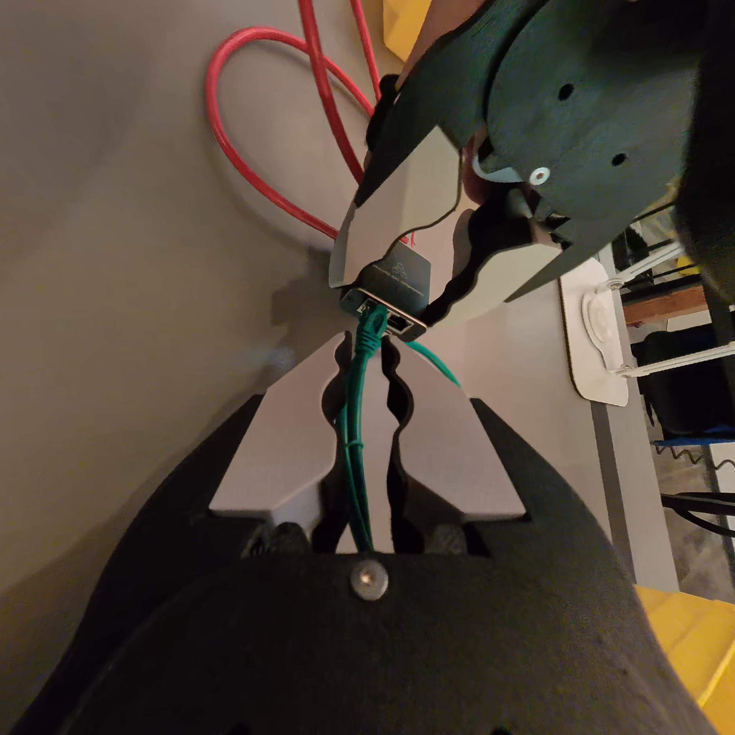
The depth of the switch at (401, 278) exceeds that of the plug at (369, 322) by 30 mm.
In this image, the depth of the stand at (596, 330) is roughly 414 mm.
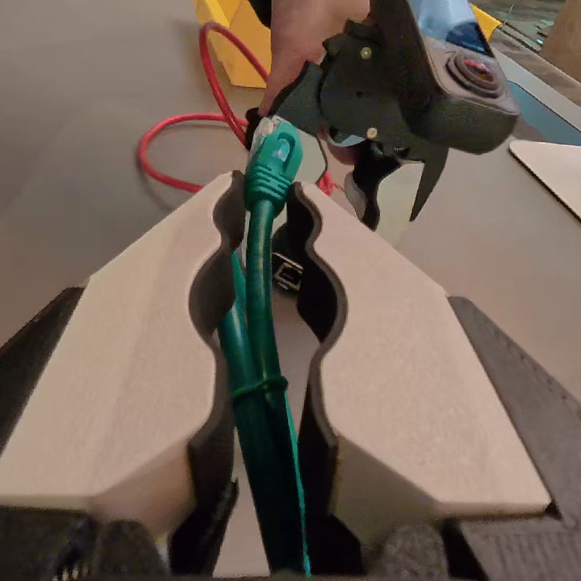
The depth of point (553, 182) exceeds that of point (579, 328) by 154 mm.
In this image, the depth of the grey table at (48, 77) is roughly 482 mm.
